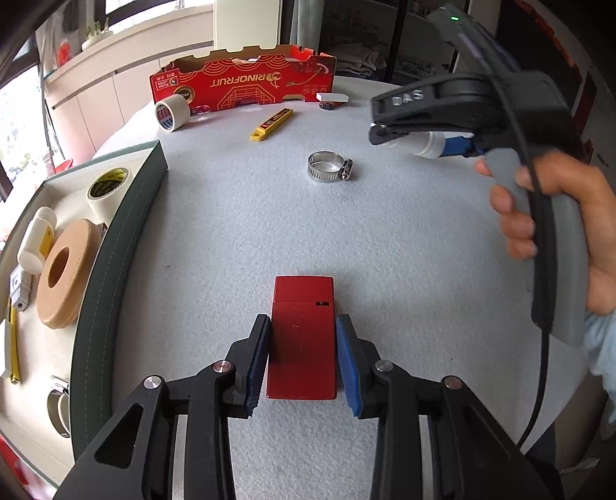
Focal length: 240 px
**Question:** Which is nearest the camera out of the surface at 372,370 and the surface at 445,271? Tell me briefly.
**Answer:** The surface at 372,370, I think.

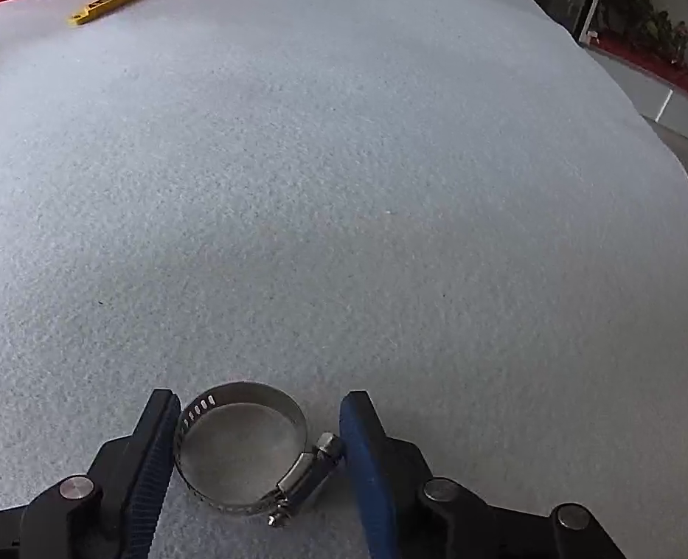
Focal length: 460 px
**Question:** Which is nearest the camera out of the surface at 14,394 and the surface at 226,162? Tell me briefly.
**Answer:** The surface at 14,394, I think.

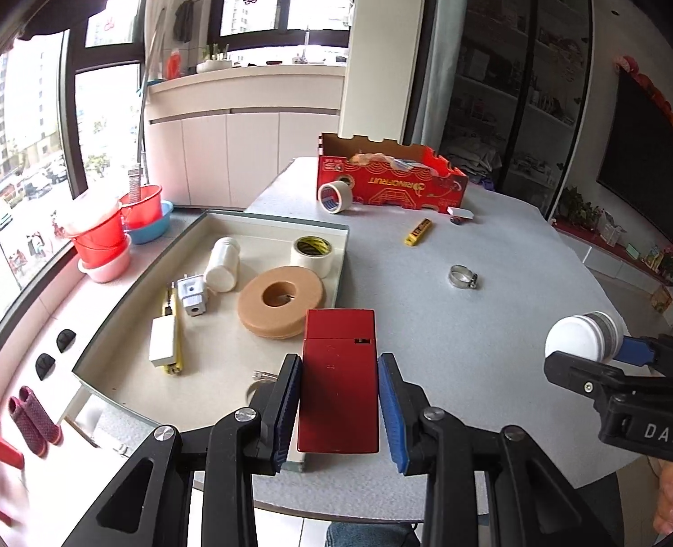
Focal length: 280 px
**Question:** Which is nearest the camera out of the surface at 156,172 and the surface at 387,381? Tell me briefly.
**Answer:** The surface at 387,381, I think.

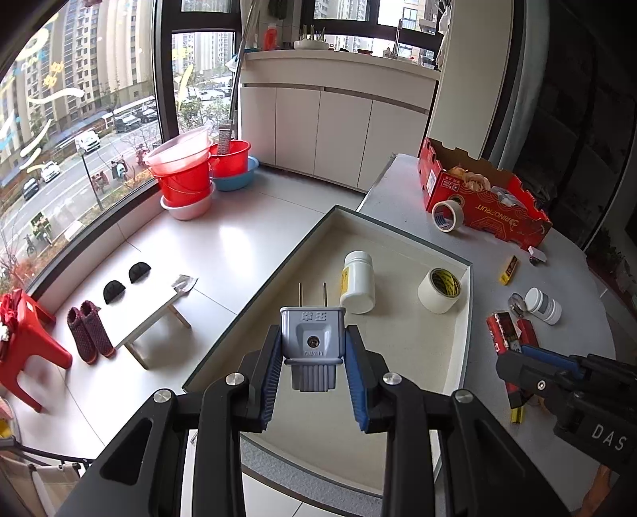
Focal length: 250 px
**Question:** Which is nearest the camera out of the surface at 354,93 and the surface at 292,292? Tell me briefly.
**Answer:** The surface at 292,292, I think.

